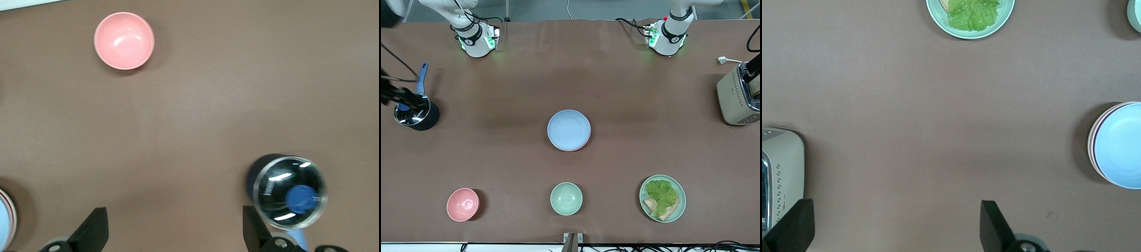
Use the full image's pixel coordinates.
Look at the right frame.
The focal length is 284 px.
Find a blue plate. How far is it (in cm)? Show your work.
Position in the image: (1125, 144)
Edge pixels: (1119, 108), (1119, 185)
Apparent span = 185 − 108 = 77 px
Actual span ≈ 18.1 cm
Distance from the camera = focal length × actual span ÷ apparent span = 284 × 18.1 ÷ 77 = 66.8 cm
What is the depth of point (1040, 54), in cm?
65.6
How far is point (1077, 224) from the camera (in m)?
0.695
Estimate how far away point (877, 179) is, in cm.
67.9
